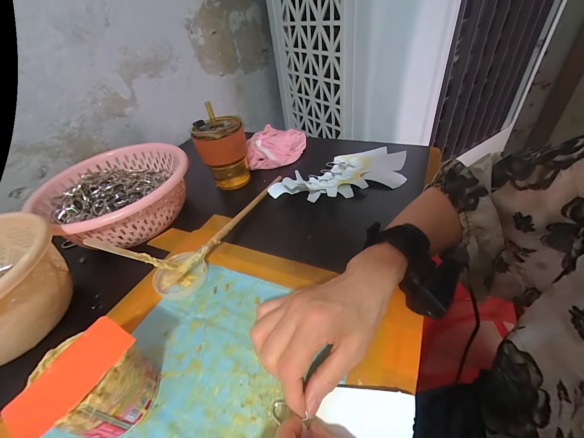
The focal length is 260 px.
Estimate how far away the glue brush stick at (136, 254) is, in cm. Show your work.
Opposite edges: (83, 239), (176, 268)
Physical size ≈ 12.2 cm
Size in the image = √((176 − 83)² + (268 − 239)²) = 97 px
Depth = focal length × physical size / size in the image = 260 × 12.2 / 97 = 32.7 cm
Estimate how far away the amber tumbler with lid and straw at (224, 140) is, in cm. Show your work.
Opposite edges: (208, 101), (229, 190)
Physical size ≈ 16.1 cm
Size in the image = √((229 − 208)² + (190 − 101)²) = 91 px
Depth = focal length × physical size / size in the image = 260 × 16.1 / 91 = 46.0 cm
